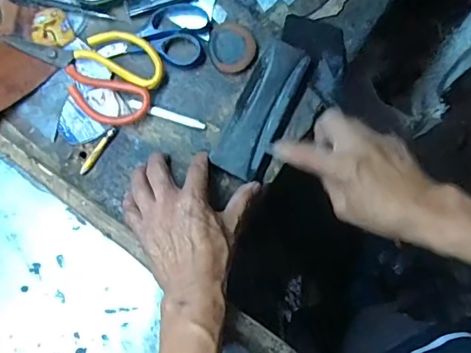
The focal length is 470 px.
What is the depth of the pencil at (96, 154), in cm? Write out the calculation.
Opposite edges: (113, 127), (80, 175)
Real size across the view ≈ 6.2 cm
Apparent size = √((113 − 80)² + (175 − 127)²) = 58 px
Depth = focal length × real size ÷ apparent size = 470 × 6.2 ÷ 58 = 50.2 cm
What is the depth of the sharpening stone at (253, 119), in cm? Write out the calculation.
Opposite edges: (291, 45), (228, 173)
Real size across the view ≈ 15.1 cm
Apparent size = √((291 − 228)² + (173 − 45)²) = 143 px
Depth = focal length × real size ÷ apparent size = 470 × 15.1 ÷ 143 = 49.6 cm
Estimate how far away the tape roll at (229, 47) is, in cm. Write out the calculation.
Opposite edges: (232, 22), (232, 74)
Real size across the view ≈ 5.7 cm
Apparent size = 74 − 22 = 52 px
Depth = focal length × real size ÷ apparent size = 470 × 5.7 ÷ 52 = 51.5 cm
